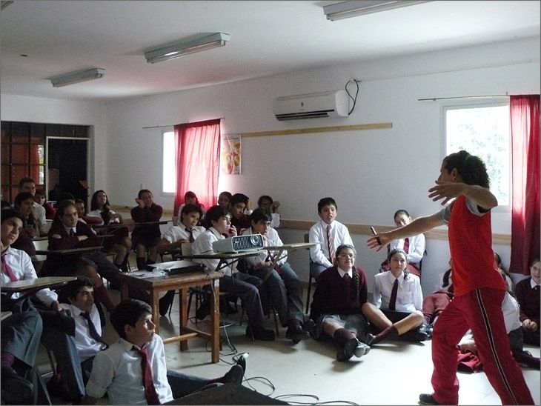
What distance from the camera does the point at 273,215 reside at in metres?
5.77

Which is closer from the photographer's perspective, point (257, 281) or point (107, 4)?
point (107, 4)

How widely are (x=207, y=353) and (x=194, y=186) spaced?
12.7 ft

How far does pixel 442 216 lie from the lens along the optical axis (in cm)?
229

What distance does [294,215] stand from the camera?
5.92m

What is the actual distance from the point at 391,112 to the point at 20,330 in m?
3.83

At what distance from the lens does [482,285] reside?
211 centimetres

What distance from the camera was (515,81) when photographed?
426 cm

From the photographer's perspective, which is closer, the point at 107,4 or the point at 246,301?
the point at 107,4

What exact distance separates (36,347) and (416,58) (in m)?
3.97

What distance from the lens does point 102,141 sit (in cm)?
873

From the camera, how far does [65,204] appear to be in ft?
13.6

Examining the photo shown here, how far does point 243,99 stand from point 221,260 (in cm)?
338

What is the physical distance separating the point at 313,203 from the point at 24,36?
10.5ft

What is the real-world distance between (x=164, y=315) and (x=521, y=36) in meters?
3.64

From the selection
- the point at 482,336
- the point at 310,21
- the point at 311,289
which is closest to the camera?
the point at 482,336

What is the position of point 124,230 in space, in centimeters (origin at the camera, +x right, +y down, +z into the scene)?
(-160, 30, 572)

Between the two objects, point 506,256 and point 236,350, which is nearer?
point 236,350

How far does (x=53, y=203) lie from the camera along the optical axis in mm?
7445

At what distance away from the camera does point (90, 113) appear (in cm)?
844

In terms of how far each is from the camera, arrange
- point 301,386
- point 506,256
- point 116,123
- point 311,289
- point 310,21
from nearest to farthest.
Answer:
point 301,386 → point 310,21 → point 506,256 → point 311,289 → point 116,123

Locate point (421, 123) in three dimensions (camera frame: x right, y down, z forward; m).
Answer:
(1.41, -0.74, 4.89)

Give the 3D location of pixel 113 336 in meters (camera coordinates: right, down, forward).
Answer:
(-1.16, 0.99, 3.86)
